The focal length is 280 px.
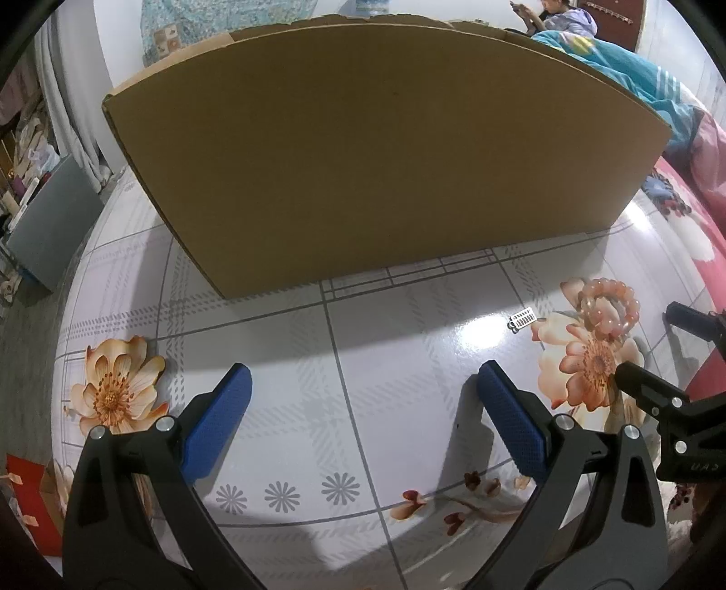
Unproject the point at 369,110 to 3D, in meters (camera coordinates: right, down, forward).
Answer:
(0.001, -0.052, 0.069)

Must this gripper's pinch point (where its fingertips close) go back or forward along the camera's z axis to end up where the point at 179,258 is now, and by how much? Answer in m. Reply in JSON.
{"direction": "forward", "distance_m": 0.021}

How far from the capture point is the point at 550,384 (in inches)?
4.30

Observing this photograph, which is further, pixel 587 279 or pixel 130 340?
pixel 587 279

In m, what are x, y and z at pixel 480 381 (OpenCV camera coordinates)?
(0.048, 0.038, 0.106)

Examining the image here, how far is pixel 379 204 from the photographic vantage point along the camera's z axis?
0.104 metres

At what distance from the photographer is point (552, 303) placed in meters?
0.133

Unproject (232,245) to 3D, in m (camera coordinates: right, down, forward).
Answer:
(-0.054, -0.018, 0.103)

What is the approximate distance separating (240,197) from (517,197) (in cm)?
12.1

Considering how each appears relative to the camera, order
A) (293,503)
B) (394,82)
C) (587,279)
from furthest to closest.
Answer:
(587,279) → (293,503) → (394,82)

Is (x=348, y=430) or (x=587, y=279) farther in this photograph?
(x=587, y=279)

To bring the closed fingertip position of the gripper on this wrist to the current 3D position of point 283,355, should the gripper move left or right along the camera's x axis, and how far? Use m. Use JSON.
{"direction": "left", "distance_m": 0.037}

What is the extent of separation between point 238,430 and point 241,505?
1.39 inches

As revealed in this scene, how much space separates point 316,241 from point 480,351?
8.9cm

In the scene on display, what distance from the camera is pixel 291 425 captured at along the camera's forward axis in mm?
104

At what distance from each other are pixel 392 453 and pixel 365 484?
0.017 m

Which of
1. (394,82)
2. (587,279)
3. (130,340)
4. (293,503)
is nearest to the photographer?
(394,82)

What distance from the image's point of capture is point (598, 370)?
11.0cm

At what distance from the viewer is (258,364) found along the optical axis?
11.8 centimetres

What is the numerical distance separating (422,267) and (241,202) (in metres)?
0.095

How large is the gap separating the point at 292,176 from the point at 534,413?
108mm

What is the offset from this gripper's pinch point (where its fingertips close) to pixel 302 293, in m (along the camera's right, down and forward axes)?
(-0.031, -0.033, 0.006)

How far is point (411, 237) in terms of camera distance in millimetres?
127

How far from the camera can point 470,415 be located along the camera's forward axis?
105 mm

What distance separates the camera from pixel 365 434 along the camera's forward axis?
0.337ft

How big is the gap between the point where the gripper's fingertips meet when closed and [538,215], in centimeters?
12.5
